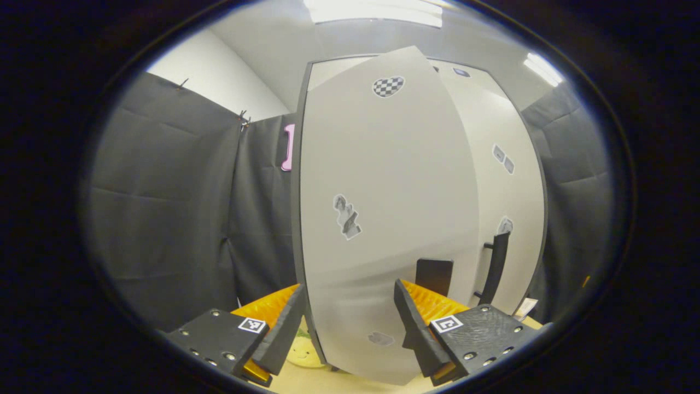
camera to point x=269, y=254 distance pls
[A] 46.7 centimeters [B] 79.8 centimeters
B
camera to point x=323, y=76 distance pls
[A] 31.8 centimeters [B] 45.0 centimeters
A
camera to point x=339, y=292 distance pls
[A] 24.2 centimeters [B] 14.9 centimeters
A
camera to point x=283, y=141 distance pls
[A] 91.8 centimeters [B] 55.2 centimeters [C] 152.9 centimeters
A
camera to point x=321, y=262 distance pls
[A] 26.6 centimeters [B] 14.0 centimeters
A
camera to point x=299, y=139 distance pls
[A] 31.4 centimeters [B] 50.5 centimeters
A
Tell me the distance from the viewpoint to point x=201, y=178.
[A] 128.2 centimeters [B] 66.0 centimeters
B
Distance of point x=323, y=76 relative to point x=269, y=254?
[A] 88.9 centimeters [B] 150.4 centimeters [C] 52.5 centimeters
A
